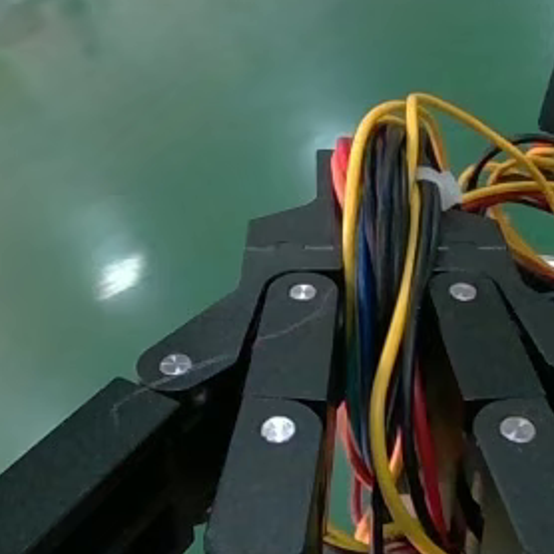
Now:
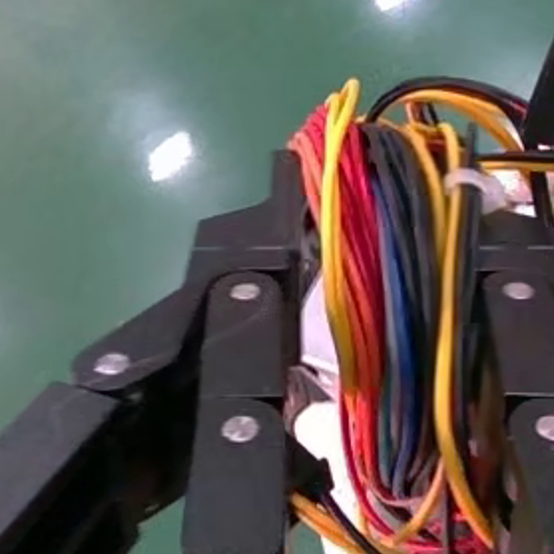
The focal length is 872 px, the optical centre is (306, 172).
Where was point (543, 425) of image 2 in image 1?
on the gripper
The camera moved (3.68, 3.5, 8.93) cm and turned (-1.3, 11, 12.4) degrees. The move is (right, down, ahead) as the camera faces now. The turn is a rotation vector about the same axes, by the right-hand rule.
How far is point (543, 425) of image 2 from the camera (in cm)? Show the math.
Match in image 1: it moves with the camera, so can't triangulate
Depth ~ 8.6 cm
